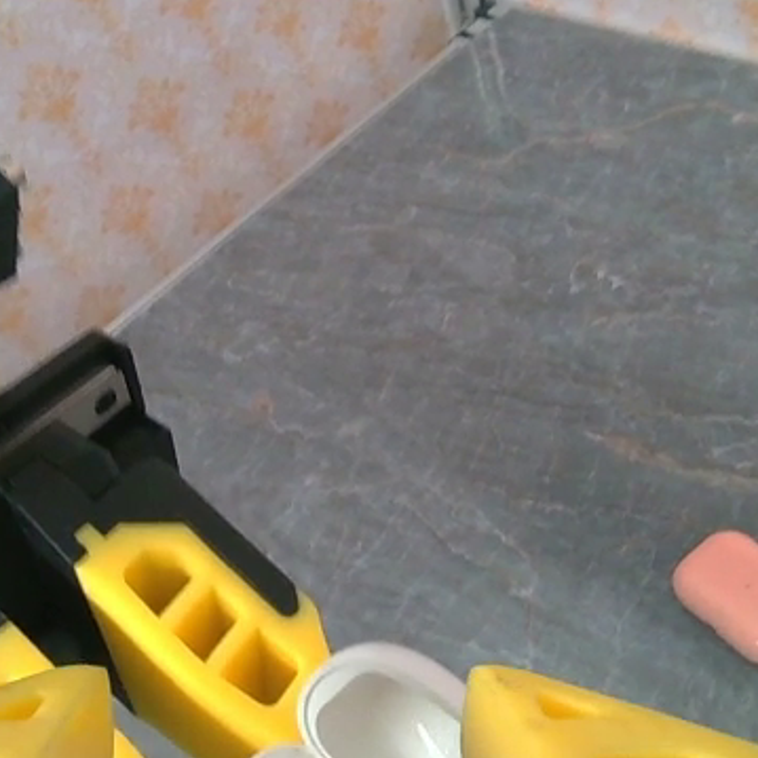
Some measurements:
Right now, the salmon-pink case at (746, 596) is 350 mm from the gripper tips.
